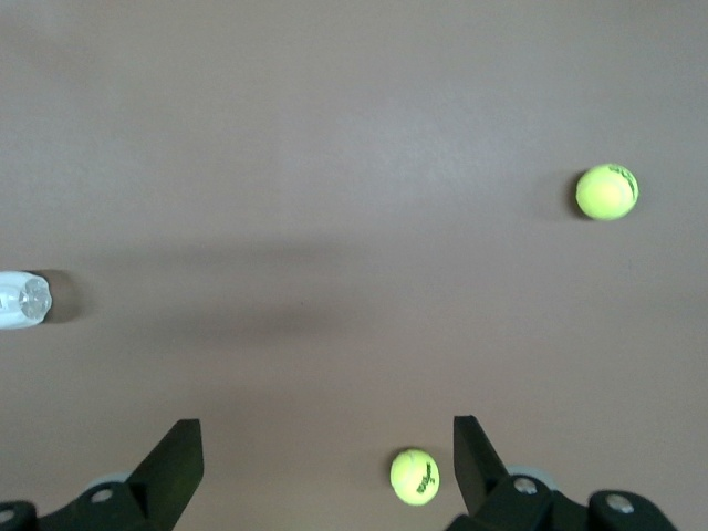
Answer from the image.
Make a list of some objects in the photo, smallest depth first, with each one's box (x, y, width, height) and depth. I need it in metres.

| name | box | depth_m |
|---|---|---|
| yellow tennis ball | [576, 164, 63, 56] | 0.510 |
| clear plastic bottle | [0, 271, 52, 59] | 0.532 |
| yellow tennis ball | [391, 449, 48, 57] | 0.580 |

